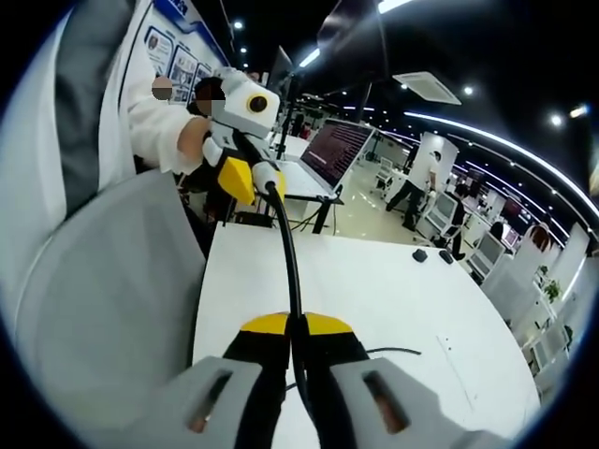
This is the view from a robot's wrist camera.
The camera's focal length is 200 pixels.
the point at (465, 231) depth from viewpoint	3.62 m
the point at (393, 203) depth from viewpoint	3.66 m
the point at (335, 279) depth from viewpoint	0.50 m
the point at (328, 154) depth from viewpoint	0.65 m
